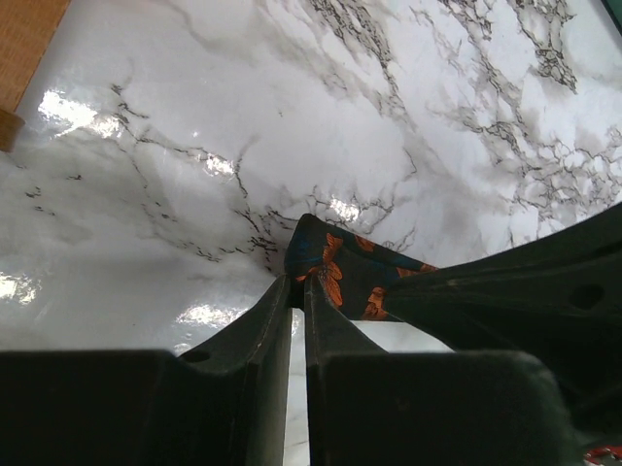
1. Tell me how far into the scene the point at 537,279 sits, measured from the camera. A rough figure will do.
That's 12cm.
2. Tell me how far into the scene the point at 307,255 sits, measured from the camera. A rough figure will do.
That's 15cm.
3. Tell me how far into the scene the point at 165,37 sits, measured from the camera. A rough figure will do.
That's 14cm.
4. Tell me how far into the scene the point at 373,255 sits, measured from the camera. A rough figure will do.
That's 20cm.
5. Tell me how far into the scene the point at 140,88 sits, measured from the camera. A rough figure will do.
That's 14cm.
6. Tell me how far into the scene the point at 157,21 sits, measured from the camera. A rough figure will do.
That's 14cm.
